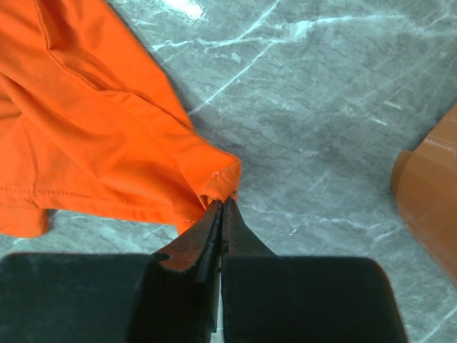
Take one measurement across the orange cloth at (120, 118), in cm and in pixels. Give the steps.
Physical size ≈ 17.3 cm
Endpoints: (120, 20), (120, 218)
Size in pixels = 218 − 20 = 198 px
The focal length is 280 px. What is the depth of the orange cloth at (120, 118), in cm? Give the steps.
Depth = focal length × physical size / size in pixels = 280 × 17.3 / 198 = 24.5 cm
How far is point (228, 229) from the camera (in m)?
0.100
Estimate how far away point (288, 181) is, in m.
0.267
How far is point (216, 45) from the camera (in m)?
0.226
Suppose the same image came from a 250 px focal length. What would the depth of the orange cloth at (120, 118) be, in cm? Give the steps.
Depth = focal length × physical size / size in pixels = 250 × 17.3 / 198 = 21.8 cm
